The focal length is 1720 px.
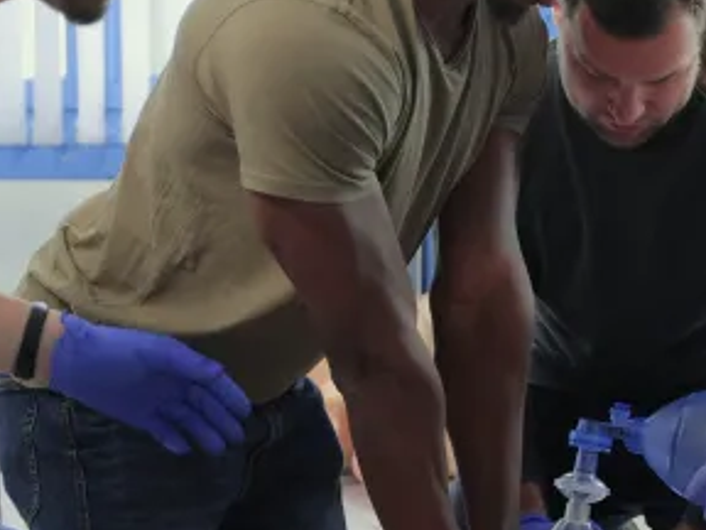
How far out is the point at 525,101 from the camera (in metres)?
1.65

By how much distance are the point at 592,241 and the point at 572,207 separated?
0.16ft

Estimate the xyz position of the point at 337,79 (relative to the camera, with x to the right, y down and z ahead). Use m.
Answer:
(-0.01, -0.14, 1.32)

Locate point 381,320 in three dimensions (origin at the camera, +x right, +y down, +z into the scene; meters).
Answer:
(0.02, 0.04, 1.35)

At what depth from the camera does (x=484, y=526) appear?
1.62 m

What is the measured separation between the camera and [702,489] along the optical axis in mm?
1647

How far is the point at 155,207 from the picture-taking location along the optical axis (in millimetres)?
1503

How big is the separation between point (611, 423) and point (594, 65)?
1.28ft

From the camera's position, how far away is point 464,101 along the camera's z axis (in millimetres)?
1526

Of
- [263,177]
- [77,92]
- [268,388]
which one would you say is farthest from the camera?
[77,92]

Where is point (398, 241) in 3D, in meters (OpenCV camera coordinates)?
(0.04, -0.02, 1.46)

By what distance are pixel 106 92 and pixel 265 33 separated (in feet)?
8.22

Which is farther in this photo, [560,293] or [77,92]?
[77,92]

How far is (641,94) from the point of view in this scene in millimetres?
1711

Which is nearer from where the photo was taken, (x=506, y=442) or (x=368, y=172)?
(x=368, y=172)

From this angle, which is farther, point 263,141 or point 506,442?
point 506,442

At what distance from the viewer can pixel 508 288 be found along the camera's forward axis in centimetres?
164

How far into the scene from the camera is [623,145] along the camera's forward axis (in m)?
1.83

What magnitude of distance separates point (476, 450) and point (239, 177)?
1.22 feet

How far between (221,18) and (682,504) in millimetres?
857

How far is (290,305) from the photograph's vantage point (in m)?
1.49

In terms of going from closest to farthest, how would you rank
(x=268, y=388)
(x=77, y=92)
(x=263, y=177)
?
(x=263, y=177) < (x=268, y=388) < (x=77, y=92)

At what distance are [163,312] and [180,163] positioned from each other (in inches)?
5.2
